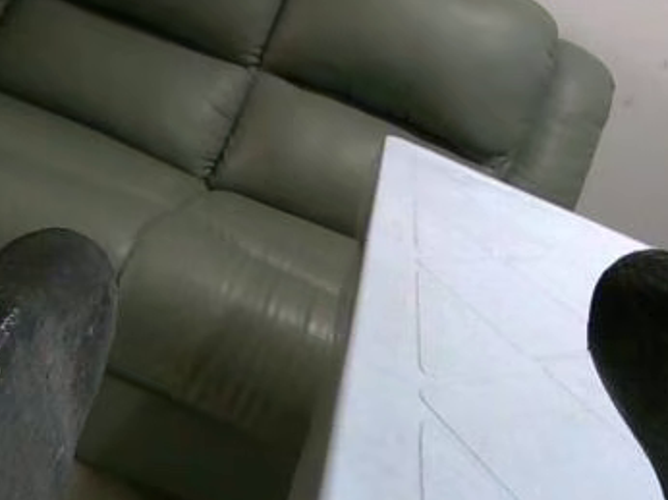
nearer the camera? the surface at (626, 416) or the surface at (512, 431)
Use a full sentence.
Of the surface at (626, 416) and the surface at (512, 431), the one in front from the camera's view is the surface at (626, 416).
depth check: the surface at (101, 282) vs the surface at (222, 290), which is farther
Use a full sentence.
Seen from the camera, of the surface at (101, 282) and the surface at (222, 290) the further one is the surface at (222, 290).
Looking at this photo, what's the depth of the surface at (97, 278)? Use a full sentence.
In this image, the depth of the surface at (97, 278) is roughly 9.3cm.
